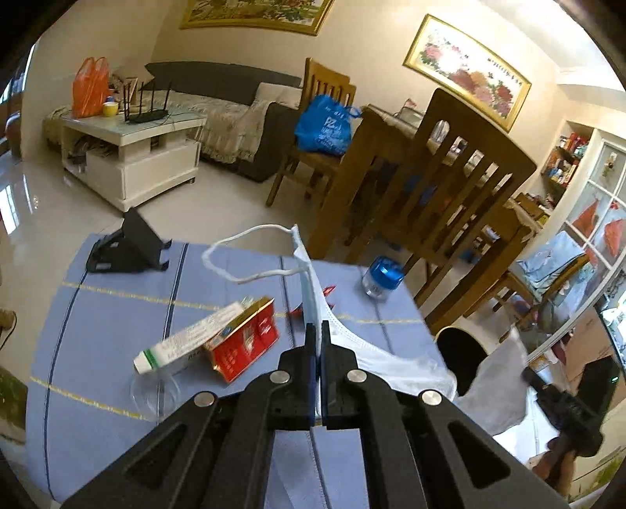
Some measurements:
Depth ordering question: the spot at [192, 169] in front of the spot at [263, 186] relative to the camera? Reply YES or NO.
YES
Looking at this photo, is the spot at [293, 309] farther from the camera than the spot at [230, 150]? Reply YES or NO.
NO
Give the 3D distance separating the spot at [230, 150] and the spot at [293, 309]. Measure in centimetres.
148.0
